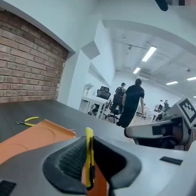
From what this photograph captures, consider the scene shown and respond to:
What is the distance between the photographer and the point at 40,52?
1.970ft

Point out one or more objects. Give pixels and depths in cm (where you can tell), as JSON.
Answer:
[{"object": "knife", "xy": [89, 154]}, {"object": "lid", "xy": [21, 143], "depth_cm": 11.9}]

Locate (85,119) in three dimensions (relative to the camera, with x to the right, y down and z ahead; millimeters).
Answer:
(-90, 161, 548)

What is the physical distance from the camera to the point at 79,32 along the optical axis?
86.0 centimetres

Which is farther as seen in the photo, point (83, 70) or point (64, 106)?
point (83, 70)

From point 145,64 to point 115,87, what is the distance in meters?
2.31

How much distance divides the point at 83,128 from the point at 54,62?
864 mm

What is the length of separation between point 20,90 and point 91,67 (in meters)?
1.54

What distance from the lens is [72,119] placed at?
48.3 cm

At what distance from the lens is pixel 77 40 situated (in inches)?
35.41

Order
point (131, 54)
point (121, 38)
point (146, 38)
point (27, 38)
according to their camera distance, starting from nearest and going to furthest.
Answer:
point (27, 38) → point (146, 38) → point (121, 38) → point (131, 54)

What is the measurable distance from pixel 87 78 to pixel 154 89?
4817 mm

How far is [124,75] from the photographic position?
4956 mm

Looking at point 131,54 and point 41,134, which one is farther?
point 131,54

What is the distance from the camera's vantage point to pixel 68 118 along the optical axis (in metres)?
0.48

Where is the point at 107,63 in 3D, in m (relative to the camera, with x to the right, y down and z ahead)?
(0.401, -1.324, 2.838)

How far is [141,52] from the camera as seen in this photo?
2.92 meters

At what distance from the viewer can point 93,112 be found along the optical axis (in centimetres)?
324.2
